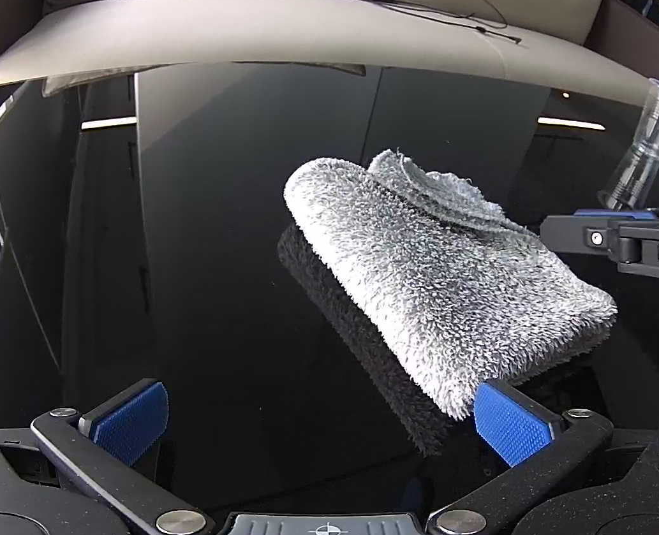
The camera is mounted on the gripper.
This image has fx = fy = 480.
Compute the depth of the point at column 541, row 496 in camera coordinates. About 67 mm
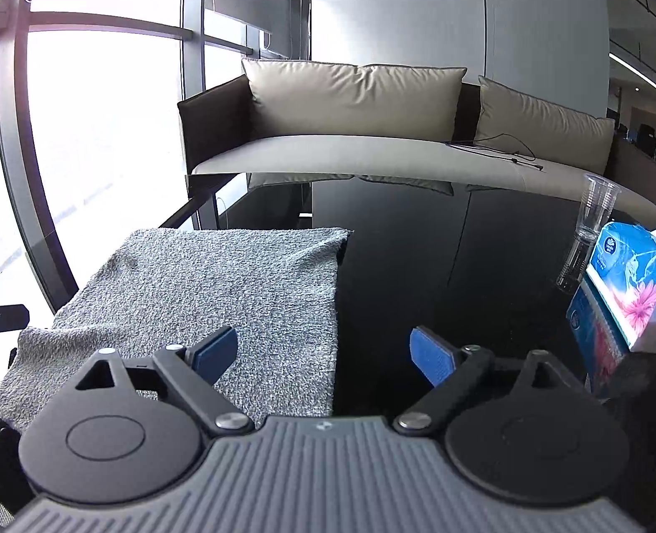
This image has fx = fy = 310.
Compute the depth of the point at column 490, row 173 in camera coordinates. About 834 mm
